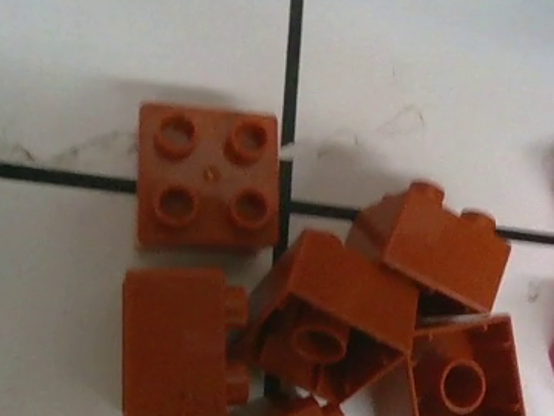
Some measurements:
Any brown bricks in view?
yes
